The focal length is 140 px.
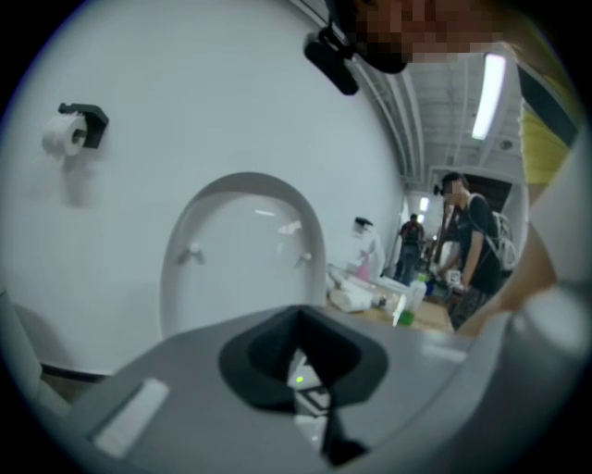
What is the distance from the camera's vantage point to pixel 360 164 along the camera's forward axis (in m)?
1.10

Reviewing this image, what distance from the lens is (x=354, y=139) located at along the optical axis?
973 millimetres

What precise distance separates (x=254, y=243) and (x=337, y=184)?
822 mm

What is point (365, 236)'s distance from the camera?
1496mm

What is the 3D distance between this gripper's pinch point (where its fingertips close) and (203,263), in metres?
0.21

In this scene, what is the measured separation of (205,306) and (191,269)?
0.08 meters

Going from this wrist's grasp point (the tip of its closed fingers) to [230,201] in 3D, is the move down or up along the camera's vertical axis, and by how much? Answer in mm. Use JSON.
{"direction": "up", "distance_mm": 121}

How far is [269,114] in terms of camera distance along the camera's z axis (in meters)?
0.48

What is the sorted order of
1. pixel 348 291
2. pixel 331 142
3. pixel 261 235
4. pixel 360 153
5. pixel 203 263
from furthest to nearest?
pixel 360 153, pixel 331 142, pixel 348 291, pixel 261 235, pixel 203 263

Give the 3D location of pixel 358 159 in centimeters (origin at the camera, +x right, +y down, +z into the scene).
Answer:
(53.0, -68.1, 106.6)

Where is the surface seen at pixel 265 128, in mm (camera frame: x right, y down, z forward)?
(-133, -464, 494)

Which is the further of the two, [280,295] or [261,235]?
[280,295]

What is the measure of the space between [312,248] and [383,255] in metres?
1.81

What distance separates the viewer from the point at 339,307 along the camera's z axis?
459 millimetres

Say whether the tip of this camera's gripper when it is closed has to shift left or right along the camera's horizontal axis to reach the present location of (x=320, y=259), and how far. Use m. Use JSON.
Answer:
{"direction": "right", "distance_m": 0.053}

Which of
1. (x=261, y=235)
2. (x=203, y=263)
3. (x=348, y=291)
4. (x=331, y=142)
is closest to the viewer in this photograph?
(x=203, y=263)

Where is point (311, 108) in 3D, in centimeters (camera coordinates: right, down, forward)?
(7.8, -72.9, 61.9)

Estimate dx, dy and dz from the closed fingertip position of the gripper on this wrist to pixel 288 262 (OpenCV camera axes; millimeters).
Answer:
(-31, 7, 231)

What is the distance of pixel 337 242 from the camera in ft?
3.50

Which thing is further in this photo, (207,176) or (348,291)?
(348,291)

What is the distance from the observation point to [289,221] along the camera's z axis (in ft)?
1.09

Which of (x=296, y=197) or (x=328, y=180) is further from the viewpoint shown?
(x=328, y=180)

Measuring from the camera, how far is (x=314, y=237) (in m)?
0.36

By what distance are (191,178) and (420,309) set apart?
3.501ft

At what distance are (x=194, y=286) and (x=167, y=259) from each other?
0.229ft

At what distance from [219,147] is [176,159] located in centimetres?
15.3

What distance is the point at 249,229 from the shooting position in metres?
0.27
